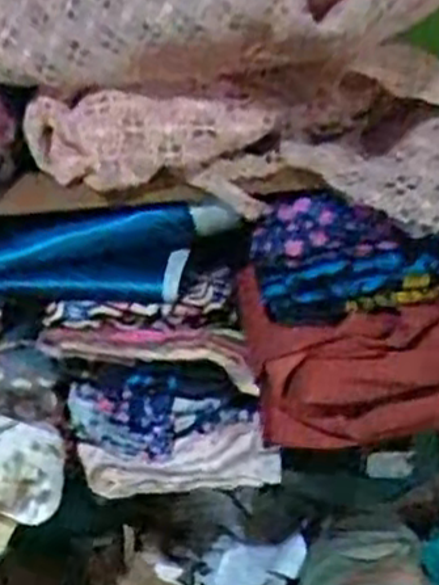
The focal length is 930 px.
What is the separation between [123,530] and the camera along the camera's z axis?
1029mm

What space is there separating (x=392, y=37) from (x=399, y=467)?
1.921ft

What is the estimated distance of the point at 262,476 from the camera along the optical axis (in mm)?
823

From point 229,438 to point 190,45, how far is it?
1.088ft

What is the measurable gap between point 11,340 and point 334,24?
0.352 metres

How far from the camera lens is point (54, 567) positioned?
100.3 centimetres

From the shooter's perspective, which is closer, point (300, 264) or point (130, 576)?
point (300, 264)

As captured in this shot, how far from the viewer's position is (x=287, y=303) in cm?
77.8

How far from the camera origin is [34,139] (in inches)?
30.28

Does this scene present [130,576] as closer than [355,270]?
No

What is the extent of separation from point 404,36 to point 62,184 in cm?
28.1

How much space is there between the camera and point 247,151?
0.750m

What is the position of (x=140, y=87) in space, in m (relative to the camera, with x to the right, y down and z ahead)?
(-0.059, -0.153, 0.725)

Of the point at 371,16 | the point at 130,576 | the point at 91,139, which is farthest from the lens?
the point at 130,576

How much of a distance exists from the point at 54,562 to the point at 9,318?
36.1cm

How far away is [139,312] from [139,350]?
0.032 meters

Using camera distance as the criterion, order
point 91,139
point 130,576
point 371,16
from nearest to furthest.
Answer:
point 371,16, point 91,139, point 130,576

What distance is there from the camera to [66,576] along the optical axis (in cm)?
100.3

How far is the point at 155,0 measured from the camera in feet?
2.153

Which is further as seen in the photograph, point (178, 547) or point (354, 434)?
point (178, 547)

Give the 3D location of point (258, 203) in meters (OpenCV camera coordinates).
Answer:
(0.031, -0.069, 0.751)

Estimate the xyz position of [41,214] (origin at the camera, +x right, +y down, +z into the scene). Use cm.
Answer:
(-14.3, -6.1, 75.8)

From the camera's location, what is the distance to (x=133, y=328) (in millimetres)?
784
